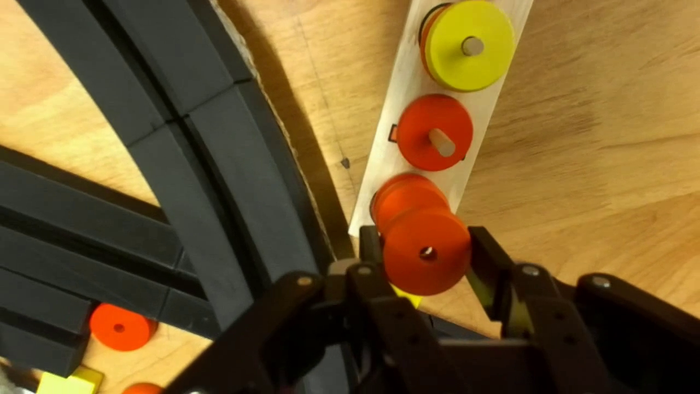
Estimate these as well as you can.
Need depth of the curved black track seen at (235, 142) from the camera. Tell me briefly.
The curved black track seen at (235, 142) is at a depth of 0.170 meters.

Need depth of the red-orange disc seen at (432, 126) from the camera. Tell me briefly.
The red-orange disc seen at (432, 126) is at a depth of 0.192 meters.

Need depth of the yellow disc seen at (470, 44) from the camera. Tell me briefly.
The yellow disc seen at (470, 44) is at a depth of 0.165 meters.

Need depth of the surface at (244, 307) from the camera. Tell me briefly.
The surface at (244, 307) is at a depth of 0.200 meters.

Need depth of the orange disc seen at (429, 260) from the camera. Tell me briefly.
The orange disc seen at (429, 260) is at a depth of 0.161 meters.

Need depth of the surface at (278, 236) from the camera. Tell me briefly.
The surface at (278, 236) is at a depth of 0.185 meters.

